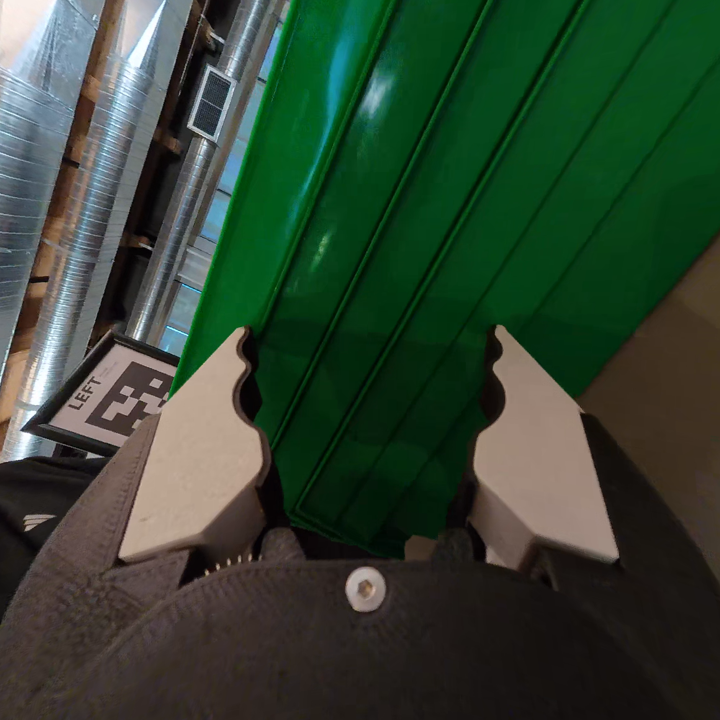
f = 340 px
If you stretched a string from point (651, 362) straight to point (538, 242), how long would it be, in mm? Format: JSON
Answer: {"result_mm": 75}
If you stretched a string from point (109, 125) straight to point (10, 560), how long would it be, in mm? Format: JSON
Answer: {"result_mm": 3552}
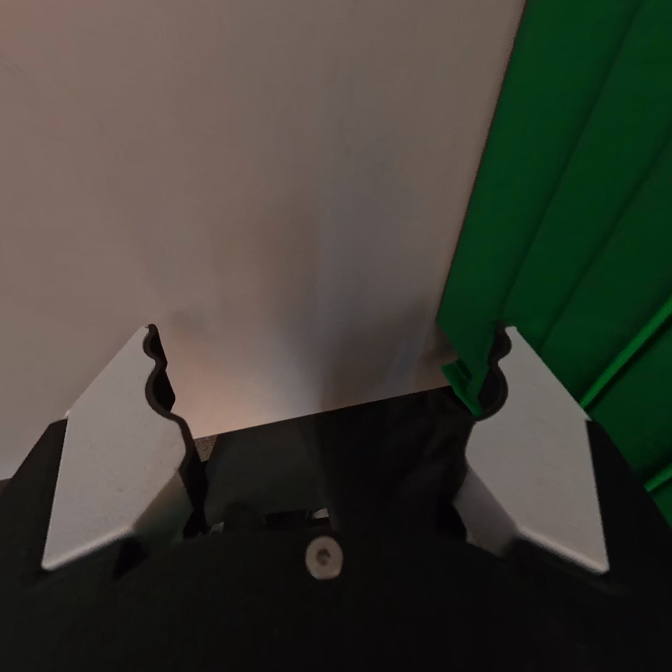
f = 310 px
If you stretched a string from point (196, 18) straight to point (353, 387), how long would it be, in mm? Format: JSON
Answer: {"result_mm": 189}
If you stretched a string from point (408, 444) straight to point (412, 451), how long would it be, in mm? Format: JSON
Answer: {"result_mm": 6}
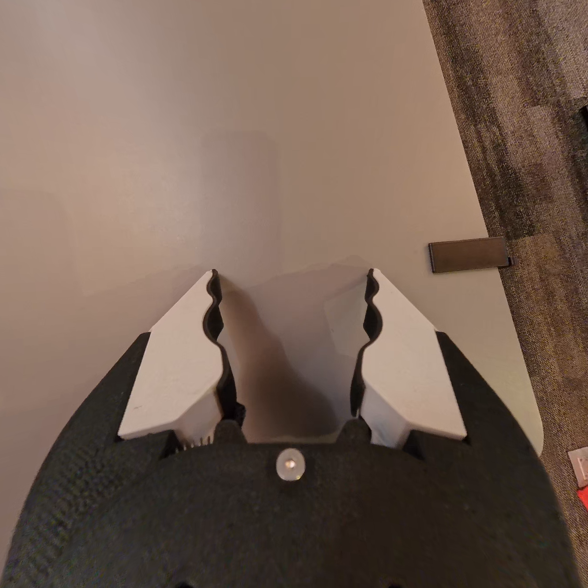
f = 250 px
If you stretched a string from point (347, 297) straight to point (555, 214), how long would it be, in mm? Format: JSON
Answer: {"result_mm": 1286}
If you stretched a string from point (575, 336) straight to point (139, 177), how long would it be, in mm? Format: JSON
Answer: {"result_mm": 1372}
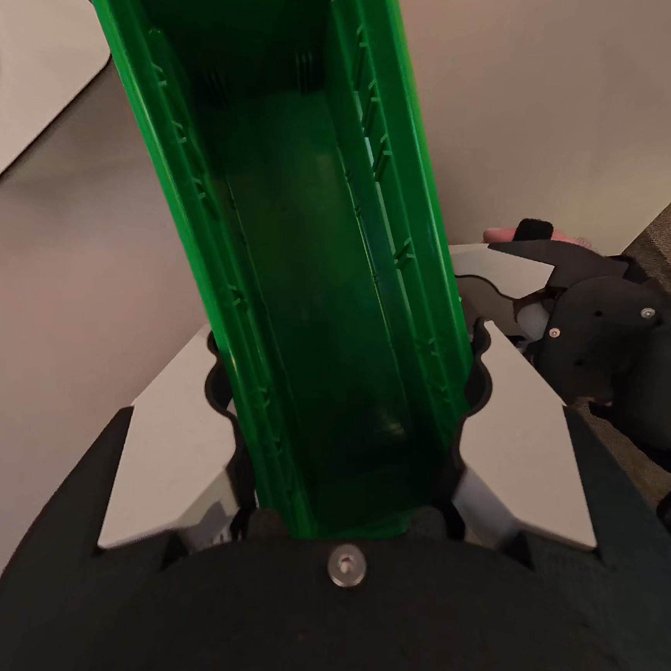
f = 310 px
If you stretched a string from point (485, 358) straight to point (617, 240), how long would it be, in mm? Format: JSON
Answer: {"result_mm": 357}
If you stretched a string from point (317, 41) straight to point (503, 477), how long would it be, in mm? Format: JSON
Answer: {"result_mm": 232}
